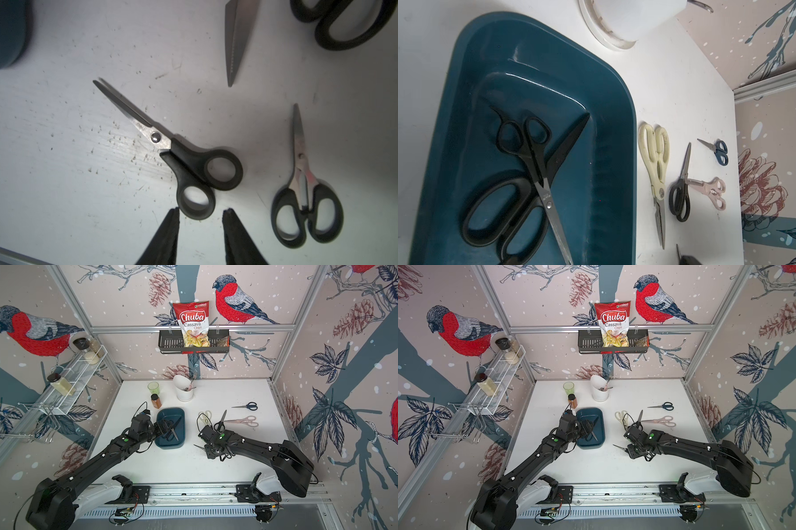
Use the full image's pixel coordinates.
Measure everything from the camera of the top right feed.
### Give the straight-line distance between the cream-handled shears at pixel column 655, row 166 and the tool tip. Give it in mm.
251 millimeters

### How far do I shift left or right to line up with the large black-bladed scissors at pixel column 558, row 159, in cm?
left by 4.6 centimeters

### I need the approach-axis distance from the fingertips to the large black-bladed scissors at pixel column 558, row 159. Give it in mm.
122 millimeters

